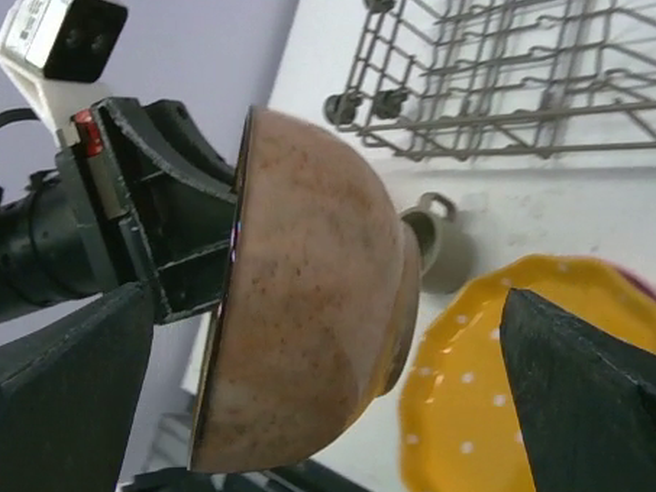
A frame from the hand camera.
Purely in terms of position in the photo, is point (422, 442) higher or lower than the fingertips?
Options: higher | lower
lower
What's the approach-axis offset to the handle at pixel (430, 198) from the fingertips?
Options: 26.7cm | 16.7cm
26.7cm
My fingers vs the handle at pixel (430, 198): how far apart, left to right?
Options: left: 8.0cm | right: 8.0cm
right: 8.0cm
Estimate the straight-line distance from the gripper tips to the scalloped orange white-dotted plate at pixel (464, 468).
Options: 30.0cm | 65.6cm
30.0cm
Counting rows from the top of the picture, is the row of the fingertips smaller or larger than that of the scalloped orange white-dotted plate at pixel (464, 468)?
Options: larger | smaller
smaller
